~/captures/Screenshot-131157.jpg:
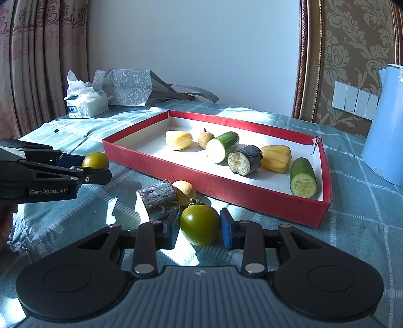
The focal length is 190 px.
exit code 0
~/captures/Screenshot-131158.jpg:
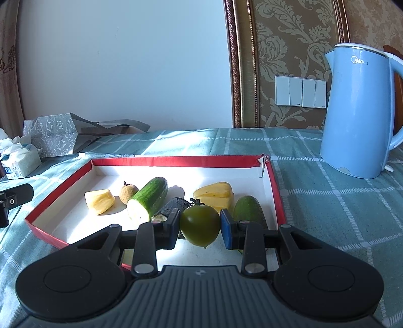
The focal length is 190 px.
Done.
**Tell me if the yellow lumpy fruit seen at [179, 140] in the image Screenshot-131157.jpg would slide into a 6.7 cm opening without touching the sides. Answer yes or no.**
Yes

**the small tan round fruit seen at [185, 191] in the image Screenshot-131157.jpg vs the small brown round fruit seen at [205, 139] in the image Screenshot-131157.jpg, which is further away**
The small brown round fruit

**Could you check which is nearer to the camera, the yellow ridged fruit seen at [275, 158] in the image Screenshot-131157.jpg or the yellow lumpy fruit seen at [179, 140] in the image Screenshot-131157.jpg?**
The yellow ridged fruit

